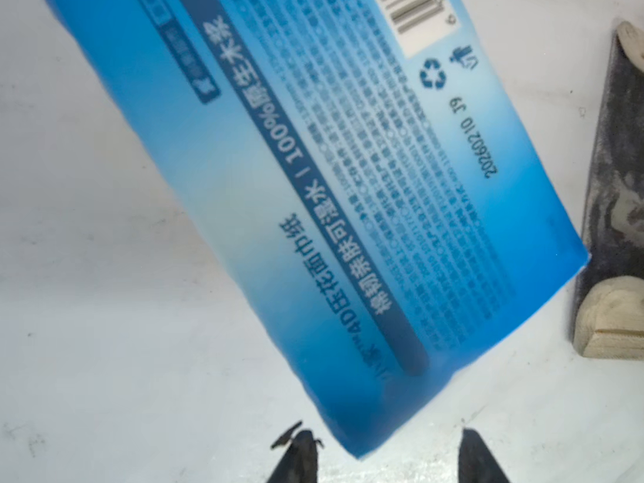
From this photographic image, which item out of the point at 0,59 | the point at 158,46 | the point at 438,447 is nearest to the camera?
the point at 158,46

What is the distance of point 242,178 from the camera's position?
79mm

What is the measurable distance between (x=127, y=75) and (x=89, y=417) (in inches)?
5.04

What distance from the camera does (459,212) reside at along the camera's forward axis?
85 mm

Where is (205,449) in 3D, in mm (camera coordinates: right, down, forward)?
(-43, 74, 164)

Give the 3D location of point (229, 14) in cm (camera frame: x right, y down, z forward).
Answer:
(-1.7, -4.0, 7.8)

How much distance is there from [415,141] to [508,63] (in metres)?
0.125

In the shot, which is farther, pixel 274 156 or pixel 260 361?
pixel 260 361

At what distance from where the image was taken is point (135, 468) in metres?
0.161

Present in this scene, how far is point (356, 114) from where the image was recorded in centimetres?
8.1

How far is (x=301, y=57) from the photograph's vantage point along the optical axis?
0.079m

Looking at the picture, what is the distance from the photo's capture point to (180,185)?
78 millimetres

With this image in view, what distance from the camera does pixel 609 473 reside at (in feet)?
0.610

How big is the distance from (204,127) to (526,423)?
7.39 inches

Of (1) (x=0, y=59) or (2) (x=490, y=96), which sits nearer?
(2) (x=490, y=96)

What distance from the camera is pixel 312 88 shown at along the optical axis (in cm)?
8.0

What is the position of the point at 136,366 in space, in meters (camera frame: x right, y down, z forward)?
(-0.066, 0.043, 0.160)

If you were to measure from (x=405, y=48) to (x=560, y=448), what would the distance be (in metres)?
0.196

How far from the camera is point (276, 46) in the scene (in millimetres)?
79

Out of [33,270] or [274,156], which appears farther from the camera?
[33,270]

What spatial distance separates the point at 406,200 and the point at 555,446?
0.173 m

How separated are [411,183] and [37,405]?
0.496 feet

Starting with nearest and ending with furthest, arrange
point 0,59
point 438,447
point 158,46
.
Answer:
point 158,46
point 0,59
point 438,447
